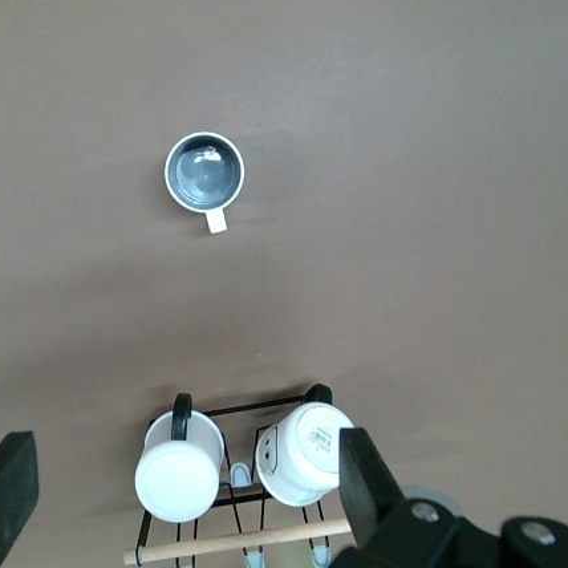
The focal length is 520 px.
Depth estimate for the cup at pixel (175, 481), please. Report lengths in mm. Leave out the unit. 521
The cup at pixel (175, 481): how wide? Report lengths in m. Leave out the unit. 0.081
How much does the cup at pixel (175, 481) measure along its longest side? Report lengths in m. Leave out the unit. 0.121
